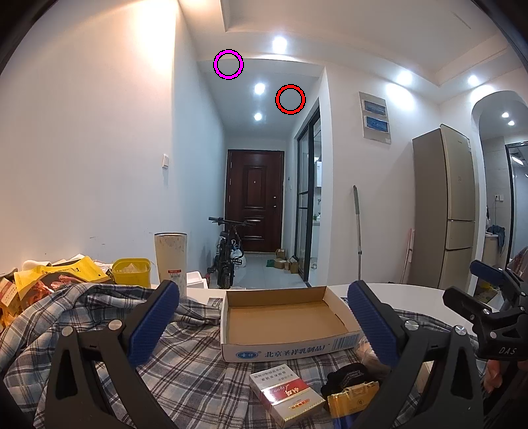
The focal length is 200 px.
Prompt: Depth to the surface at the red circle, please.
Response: Depth: 7.7 feet.

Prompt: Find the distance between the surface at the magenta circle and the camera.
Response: 5.0 feet, roughly.

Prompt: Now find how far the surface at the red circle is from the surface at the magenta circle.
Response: About 3.5 feet, straight-line.

